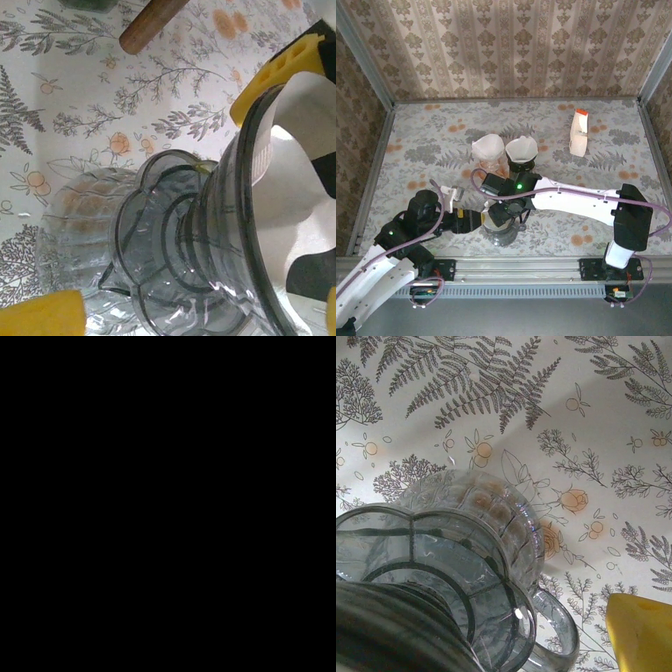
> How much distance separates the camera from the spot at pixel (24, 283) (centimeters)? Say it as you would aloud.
twenty-one centimetres
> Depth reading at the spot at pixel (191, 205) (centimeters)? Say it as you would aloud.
sixteen centimetres
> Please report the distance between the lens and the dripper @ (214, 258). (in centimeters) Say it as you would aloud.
eleven centimetres
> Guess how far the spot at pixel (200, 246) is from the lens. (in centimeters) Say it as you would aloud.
thirteen centimetres
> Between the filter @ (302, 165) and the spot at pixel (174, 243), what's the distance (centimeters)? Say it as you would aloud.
seven centimetres
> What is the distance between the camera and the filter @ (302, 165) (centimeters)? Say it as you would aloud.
eleven centimetres
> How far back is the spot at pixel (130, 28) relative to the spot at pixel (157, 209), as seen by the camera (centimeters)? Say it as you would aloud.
eleven centimetres
